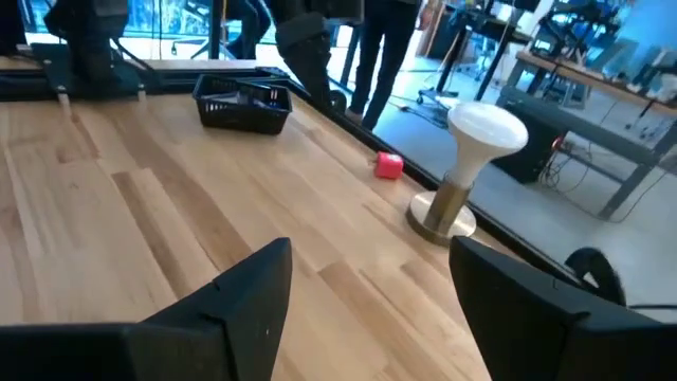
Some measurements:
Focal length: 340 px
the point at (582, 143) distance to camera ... 106 inches
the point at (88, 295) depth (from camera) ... 11 inches
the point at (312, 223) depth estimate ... 17 inches
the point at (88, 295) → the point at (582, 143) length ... 126 inches
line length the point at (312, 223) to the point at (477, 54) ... 156 inches
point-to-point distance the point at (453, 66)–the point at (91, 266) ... 152 inches
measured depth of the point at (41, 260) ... 12 inches
